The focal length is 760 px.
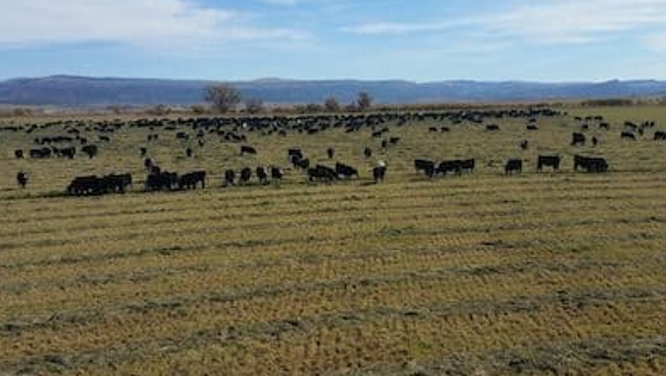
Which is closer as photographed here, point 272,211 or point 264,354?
point 264,354

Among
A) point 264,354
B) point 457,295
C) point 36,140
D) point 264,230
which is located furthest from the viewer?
point 36,140

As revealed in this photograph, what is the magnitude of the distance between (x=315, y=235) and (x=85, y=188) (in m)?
14.6

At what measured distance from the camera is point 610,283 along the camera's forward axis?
18.2 meters

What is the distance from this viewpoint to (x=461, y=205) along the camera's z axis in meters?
29.4

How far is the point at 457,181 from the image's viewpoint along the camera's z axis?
3589cm

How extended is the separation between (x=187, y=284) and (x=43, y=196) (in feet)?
57.3

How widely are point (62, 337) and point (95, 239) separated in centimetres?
975

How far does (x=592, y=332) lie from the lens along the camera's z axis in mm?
14865

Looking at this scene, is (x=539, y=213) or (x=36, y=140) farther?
(x=36, y=140)

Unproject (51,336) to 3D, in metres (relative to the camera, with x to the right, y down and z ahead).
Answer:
(-5.70, 2.99, 15.34)

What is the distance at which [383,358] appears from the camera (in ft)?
45.5

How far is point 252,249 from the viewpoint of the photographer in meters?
22.7

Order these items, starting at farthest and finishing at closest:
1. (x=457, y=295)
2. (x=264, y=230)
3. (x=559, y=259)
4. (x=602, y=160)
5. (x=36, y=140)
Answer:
(x=36, y=140) → (x=602, y=160) → (x=264, y=230) → (x=559, y=259) → (x=457, y=295)

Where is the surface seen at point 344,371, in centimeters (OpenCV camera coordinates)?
(19, 321, 1332)

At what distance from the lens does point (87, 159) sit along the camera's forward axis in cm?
4946

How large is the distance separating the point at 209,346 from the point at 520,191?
2086cm

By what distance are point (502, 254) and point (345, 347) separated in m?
8.40

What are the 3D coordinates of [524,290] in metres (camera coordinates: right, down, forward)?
(4.48, 2.39, 17.81)

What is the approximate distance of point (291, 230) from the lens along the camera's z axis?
25.3 m

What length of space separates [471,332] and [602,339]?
8.04ft

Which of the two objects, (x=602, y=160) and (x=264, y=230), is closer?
(x=264, y=230)

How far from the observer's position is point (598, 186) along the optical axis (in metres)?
33.4
